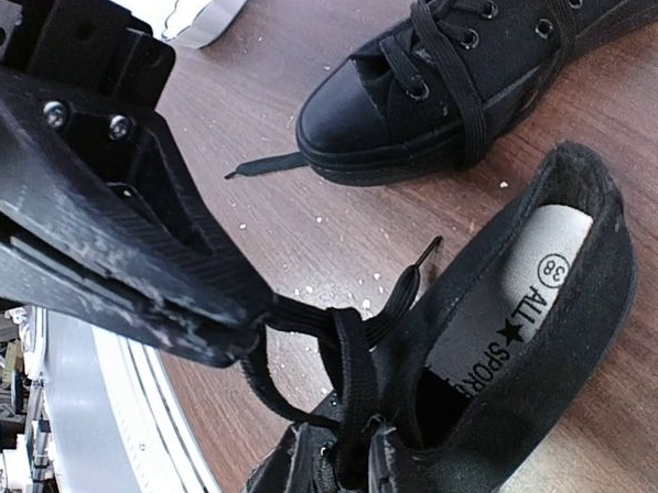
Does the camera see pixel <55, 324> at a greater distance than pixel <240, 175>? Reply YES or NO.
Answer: YES
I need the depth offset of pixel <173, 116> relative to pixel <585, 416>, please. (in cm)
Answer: 29.2 cm
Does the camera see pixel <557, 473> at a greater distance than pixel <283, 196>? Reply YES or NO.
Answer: NO
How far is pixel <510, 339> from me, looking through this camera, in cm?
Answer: 12.7 cm
